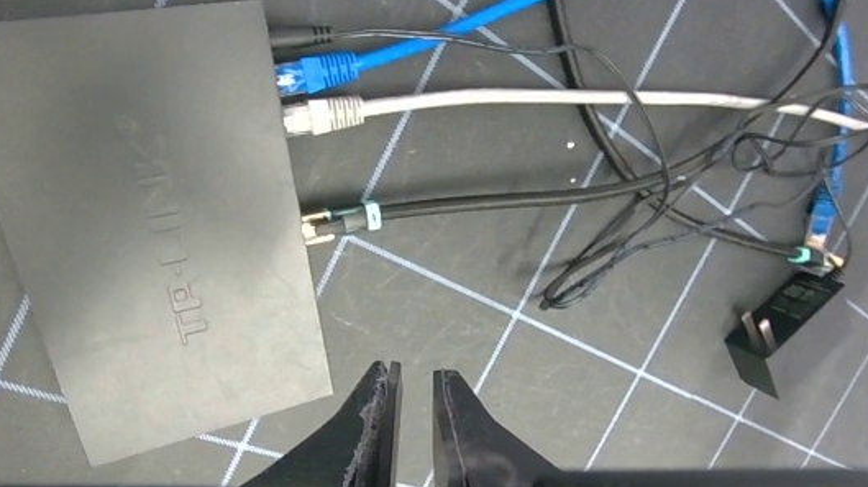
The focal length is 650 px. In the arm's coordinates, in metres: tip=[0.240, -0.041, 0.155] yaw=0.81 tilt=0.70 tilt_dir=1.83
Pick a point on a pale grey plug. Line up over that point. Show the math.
Pale grey plug: pixel (317, 115)
Where the gripper would land: (291, 265)
Offset right in the picture ≈ 0.014 m
Offset up in the picture ≈ 0.058 m
Picture right, in the arm's axes = (cos(yaw), sin(yaw)) = (cos(0.81), sin(0.81)) = (0.689, 0.724)
Picture up, in the arm's axes = (-sin(yaw), cos(yaw)) = (-0.724, 0.689)
Move = offset right × picture right + offset up × picture up = 0.014 × (0.689, 0.724) + 0.058 × (-0.724, 0.689) = (-0.032, 0.050) m
Goal = tip + move = (0.240, -0.041) + (-0.032, 0.050) = (0.208, 0.009) m
Length of the move = √((-0.032)² + 0.050²) = 0.059 m
Lined up already (within 0.02 m)? 0.059 ≥ 0.02, so no
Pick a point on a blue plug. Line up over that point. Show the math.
Blue plug: pixel (320, 69)
Where the gripper would land: (291, 265)
Offset right in the picture ≈ 0.017 m
Offset up in the picture ≈ 0.074 m
Picture right, in the arm's axes = (cos(yaw), sin(yaw)) = (cos(0.81), sin(0.81)) = (0.689, 0.724)
Picture up, in the arm's axes = (-sin(yaw), cos(yaw)) = (-0.724, 0.689)
Move = offset right × picture right + offset up × picture up = 0.017 × (0.689, 0.724) + 0.074 × (-0.724, 0.689) = (-0.042, 0.063) m
Goal = tip + move = (0.240, -0.041) + (-0.042, 0.063) = (0.198, 0.022) m
Length of the move = √((-0.042)² + 0.063²) = 0.076 m
Lined up already (within 0.02 m)? 0.076 ≥ 0.02, so no
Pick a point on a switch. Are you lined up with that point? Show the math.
Switch: pixel (146, 297)
Where the gripper would land: (291, 265)
Offset right in the picture ≈ -0.054 m
Offset up in the picture ≈ -0.007 m
Picture right, in the arm's axes = (cos(yaw), sin(yaw)) = (cos(0.81), sin(0.81)) = (0.689, 0.724)
Picture up, in the arm's axes = (-sin(yaw), cos(yaw)) = (-0.724, 0.689)
Move = offset right × picture right + offset up × picture up = -0.054 × (0.689, 0.724) + (-0.007) × (-0.724, 0.689) = (-0.032, -0.044) m
Goal = tip + move = (0.240, -0.041) + (-0.032, -0.044) = (0.208, -0.085) m
Length of the move = √((-0.032)² + (-0.044)²) = 0.054 m
Lined up (within 0.02 m)? 0.054 ≥ 0.02, so no
